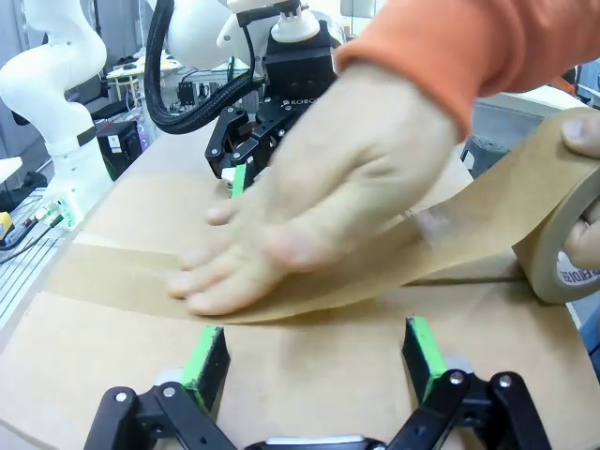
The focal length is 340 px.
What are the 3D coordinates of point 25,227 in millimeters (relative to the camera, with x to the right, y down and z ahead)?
(-637, -13, 602)

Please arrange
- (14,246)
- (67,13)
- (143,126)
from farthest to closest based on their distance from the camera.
(143,126), (14,246), (67,13)

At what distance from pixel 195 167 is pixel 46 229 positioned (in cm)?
40.5

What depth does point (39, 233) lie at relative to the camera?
1.943 ft

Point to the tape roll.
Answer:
(536,258)

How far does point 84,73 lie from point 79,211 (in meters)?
0.29

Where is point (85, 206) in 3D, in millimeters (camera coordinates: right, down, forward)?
(-449, -54, 608)

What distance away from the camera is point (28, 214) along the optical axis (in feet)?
2.25

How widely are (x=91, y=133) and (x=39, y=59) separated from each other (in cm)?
19.3

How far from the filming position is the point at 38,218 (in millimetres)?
561

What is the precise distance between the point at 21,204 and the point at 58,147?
405mm

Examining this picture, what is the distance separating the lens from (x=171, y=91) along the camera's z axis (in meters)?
1.91

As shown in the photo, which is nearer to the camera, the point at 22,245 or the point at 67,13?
the point at 67,13

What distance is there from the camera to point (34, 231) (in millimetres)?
601

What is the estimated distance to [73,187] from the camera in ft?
1.90

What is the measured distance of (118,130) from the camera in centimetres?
188.1

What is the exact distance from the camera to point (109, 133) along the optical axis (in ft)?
6.04

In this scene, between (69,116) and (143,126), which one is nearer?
(69,116)
